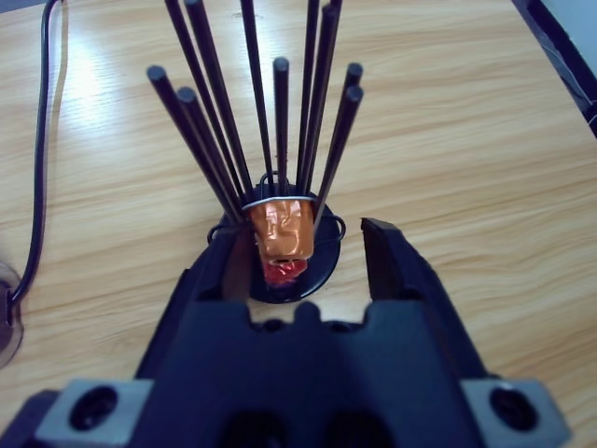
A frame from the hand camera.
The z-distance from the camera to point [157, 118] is 27.7 cm.
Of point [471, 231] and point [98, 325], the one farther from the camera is point [471, 231].
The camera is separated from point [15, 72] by 27.9 cm.
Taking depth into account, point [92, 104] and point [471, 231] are 39.9 cm apart.
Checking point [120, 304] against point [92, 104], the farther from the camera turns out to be point [92, 104].
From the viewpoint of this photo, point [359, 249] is 25.7 cm away.
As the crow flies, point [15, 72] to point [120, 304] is 28.6 cm.
